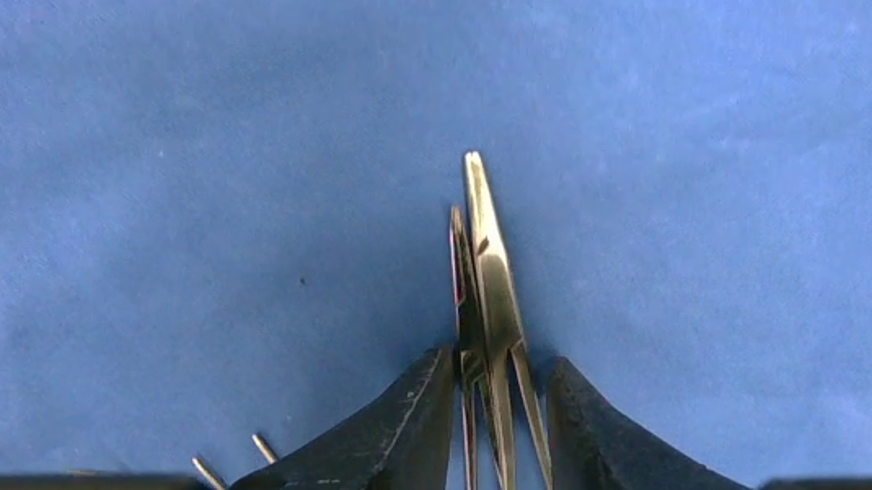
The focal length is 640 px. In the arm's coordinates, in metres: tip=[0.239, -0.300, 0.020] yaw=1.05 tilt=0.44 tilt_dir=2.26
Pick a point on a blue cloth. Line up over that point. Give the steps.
Blue cloth: at (750, 109)
Going straight down, the gripper lands at: (496, 367)
Offset right in the picture ≈ 0.051 m
Offset up in the picture ≈ 0.058 m
Picture right, in the arm's axes = (cos(yaw), sin(yaw)) = (cos(1.05), sin(1.05)) = (0.498, 0.867)
Picture up, in the arm's axes = (-sin(yaw), cos(yaw)) = (-0.867, 0.498)
Move = offset right × picture right + offset up × picture up = 0.051 × (0.498, 0.867) + 0.058 × (-0.867, 0.498) = (-0.025, 0.073) m
New position = tip + move = (0.239, -0.300) + (-0.025, 0.073) = (0.214, -0.227) m
Length of the move = √((-0.025)² + 0.073²) = 0.077 m
Already lined up (within 0.02 m)? 0.077 ≥ 0.02, so no
